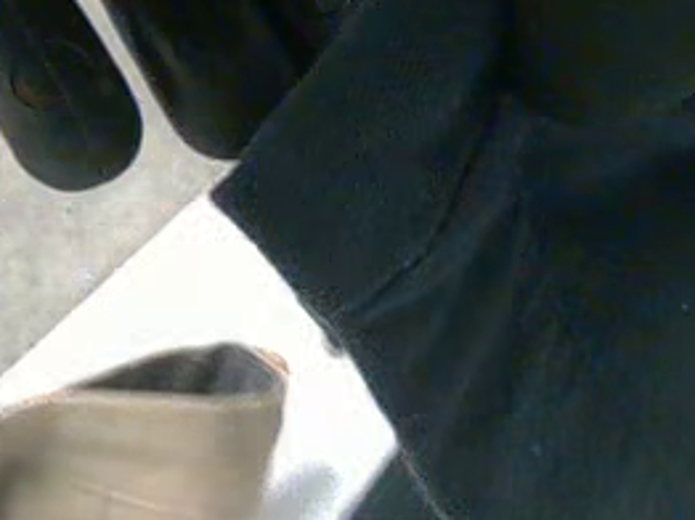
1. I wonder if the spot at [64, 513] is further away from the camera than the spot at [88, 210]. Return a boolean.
False
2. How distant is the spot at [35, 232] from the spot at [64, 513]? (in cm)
38.5
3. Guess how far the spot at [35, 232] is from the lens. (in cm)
64.2
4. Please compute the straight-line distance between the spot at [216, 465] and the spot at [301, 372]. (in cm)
13.1
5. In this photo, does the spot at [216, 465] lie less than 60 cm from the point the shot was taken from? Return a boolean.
True
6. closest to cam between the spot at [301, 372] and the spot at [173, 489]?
spot at [173, 489]
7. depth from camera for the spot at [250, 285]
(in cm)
51.2
